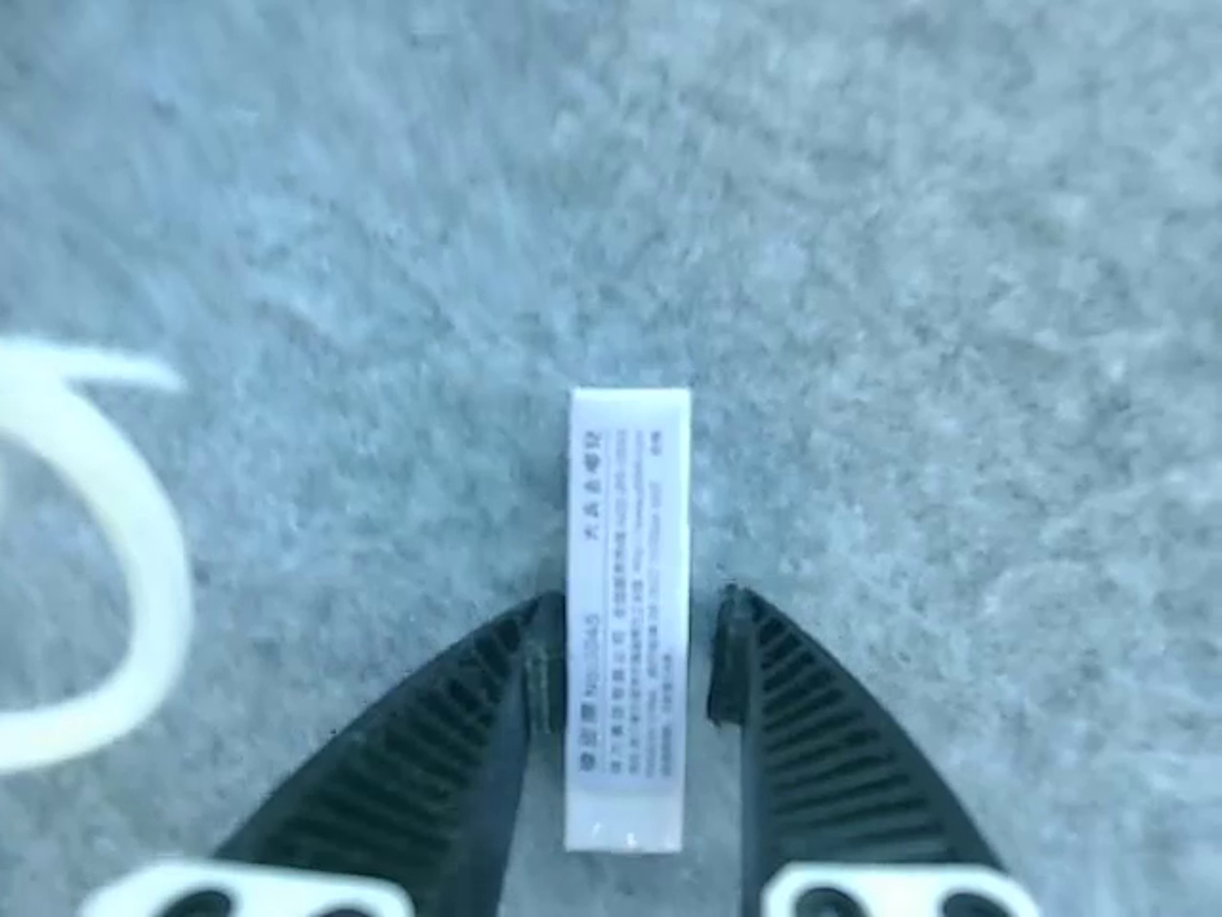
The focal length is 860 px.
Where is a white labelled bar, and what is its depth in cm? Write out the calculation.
Location: (631, 537)
Edges: (623, 850), (630, 390)
Span in the image = √((630 − 623)² + (850 − 390)²) = 460 px
Real span ≈ 6.5 cm
Depth = focal length × real span ÷ span in the image = 860 × 6.5 ÷ 460 = 12.2 cm
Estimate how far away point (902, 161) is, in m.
0.120
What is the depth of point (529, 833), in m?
0.129
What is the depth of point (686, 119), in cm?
12.4
